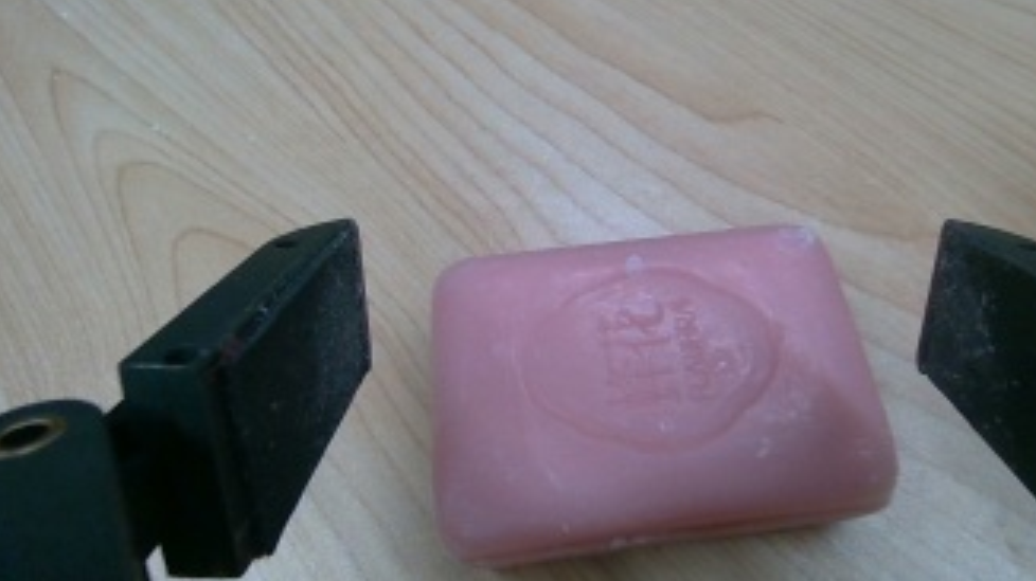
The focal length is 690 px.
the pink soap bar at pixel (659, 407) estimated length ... 73 millimeters
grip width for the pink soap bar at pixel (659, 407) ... 50 millimeters
